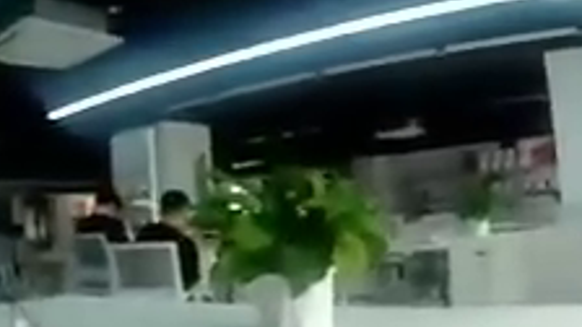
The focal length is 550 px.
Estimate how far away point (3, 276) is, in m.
5.128
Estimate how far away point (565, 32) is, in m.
4.222
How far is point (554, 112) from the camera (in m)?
4.651
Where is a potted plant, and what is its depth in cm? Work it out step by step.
Position in the image: (292, 227)
Edges: (208, 193), (334, 272)
Apparent span = sqrt((334 - 208)^2 + (272 - 193)^2) = 149 px
True span ≈ 26.5 cm
Distance from the camera = focal length * true span / apparent span = 550 * 26.5 / 149 = 97.8 cm
